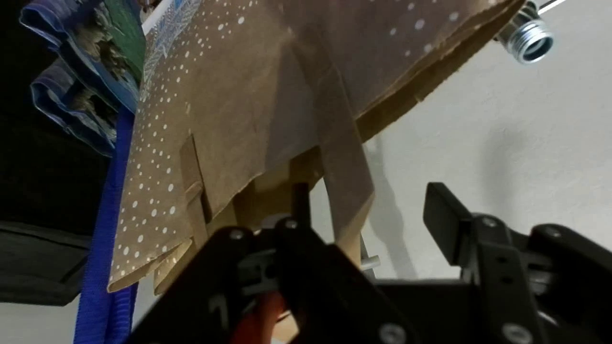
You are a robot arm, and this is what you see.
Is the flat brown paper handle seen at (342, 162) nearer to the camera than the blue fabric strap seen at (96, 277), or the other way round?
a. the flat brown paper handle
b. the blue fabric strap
a
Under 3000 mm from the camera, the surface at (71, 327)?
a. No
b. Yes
b
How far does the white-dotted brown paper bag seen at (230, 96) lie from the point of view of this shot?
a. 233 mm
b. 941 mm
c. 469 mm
a
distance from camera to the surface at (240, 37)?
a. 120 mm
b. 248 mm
b
